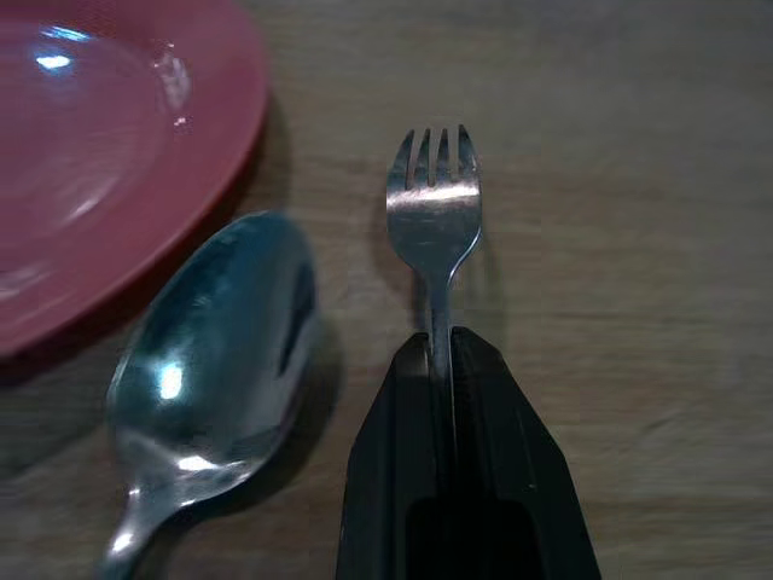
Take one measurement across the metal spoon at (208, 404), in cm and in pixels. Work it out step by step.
Real size ≈ 3.3 cm
Opposite edges: (122, 360), (281, 442)
Size in the image = √((281 − 122)² + (442 − 360)²) = 179 px
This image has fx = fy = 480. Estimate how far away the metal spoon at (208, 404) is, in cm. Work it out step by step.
Depth = focal length × real size ÷ size in the image = 480 × 3.3 ÷ 179 = 8.8 cm
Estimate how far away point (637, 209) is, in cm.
14.6
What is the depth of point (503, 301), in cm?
12.2
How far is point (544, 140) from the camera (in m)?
0.162
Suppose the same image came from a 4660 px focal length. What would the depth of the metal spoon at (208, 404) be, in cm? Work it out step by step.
Depth = focal length × real size ÷ size in the image = 4660 × 3.3 ÷ 179 = 85.9 cm
